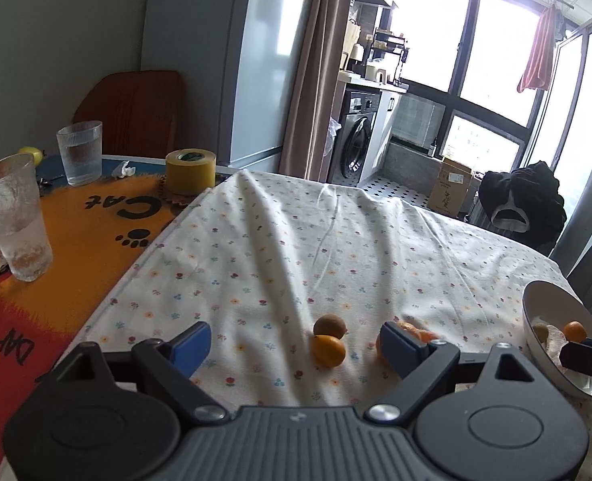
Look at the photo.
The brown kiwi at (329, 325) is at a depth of 236 mm.
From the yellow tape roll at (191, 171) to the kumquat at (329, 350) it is 317 mm.
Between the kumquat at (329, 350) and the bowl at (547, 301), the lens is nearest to the kumquat.
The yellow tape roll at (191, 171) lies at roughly 406 mm from the camera.
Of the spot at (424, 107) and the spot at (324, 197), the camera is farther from the spot at (424, 107).
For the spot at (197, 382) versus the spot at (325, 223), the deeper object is the spot at (325, 223).
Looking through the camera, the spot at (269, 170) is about 1182 mm away.
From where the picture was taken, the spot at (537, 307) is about 305 mm away.
